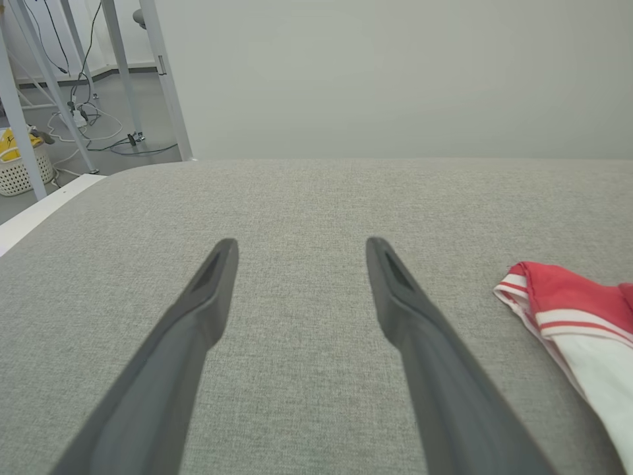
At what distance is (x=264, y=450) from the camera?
6.49 inches

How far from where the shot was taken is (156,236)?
296 millimetres

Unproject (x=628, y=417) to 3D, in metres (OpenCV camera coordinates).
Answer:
(0.143, 0.083, 0.153)

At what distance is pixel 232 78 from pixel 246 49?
63mm

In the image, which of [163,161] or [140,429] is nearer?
[140,429]

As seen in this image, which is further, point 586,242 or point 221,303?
point 586,242

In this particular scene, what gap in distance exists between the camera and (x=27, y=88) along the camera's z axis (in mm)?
2328

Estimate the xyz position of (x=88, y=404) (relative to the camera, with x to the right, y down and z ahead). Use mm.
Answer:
(-135, 100, 180)

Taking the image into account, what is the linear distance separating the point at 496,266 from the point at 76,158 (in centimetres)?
171.6

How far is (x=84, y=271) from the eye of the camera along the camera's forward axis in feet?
0.87

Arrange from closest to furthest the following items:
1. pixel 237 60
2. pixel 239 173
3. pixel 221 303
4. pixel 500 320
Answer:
pixel 221 303 < pixel 500 320 < pixel 239 173 < pixel 237 60

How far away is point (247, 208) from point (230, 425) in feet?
0.67

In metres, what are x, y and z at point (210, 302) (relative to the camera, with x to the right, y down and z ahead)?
(-0.026, 0.016, 0.077)

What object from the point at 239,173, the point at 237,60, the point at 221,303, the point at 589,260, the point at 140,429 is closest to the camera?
the point at 140,429

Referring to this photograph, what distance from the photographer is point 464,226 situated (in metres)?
0.29

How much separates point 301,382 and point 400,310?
0.13 meters

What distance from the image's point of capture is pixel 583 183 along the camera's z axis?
0.36 meters

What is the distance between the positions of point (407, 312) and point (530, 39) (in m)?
0.64

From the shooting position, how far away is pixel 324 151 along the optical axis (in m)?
0.68

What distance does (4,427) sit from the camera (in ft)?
0.55

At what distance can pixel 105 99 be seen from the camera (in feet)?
6.91

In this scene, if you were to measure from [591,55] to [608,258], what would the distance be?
0.46 m

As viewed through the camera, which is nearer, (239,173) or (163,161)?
(239,173)
